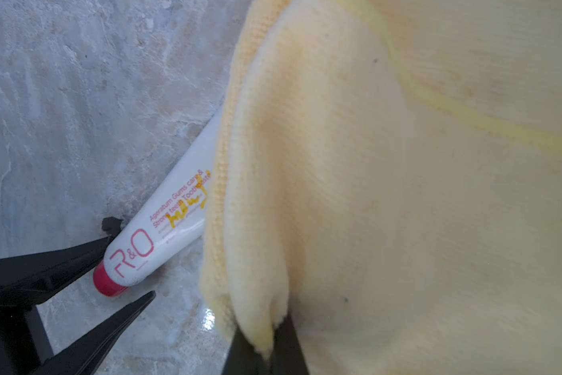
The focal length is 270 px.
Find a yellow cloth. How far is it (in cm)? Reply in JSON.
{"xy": [433, 208], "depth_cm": 11.3}
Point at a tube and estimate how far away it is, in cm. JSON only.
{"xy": [167, 225], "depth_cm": 15.3}
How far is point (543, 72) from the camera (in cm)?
9.7
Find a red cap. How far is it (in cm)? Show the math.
Pixel: (106, 285)
Edge pixels: (94, 270), (118, 294)
Apparent size = sqrt((118 - 94)^2 + (294 - 270)^2) = 34 px
Physical size: about 2.2 cm
Distance from the camera = focal length * physical size / apparent size = 270 * 2.2 / 34 = 17.5 cm
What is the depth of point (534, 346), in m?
0.112
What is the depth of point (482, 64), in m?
0.100
